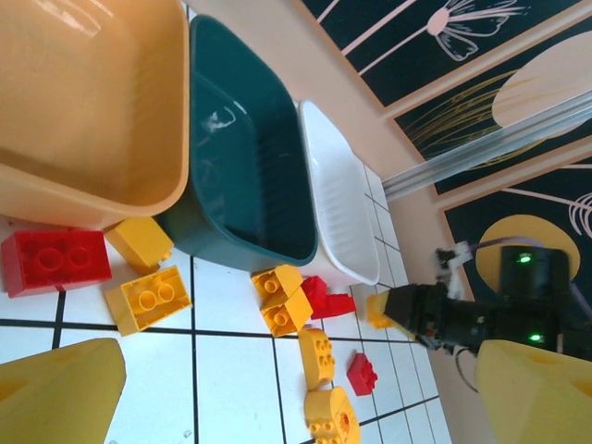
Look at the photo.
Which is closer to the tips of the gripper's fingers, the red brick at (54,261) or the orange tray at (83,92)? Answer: The red brick
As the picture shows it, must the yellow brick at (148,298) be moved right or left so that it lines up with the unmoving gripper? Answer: Right
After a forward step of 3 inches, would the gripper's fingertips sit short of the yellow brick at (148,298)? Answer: Yes
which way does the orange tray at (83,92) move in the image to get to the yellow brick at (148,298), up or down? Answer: Down
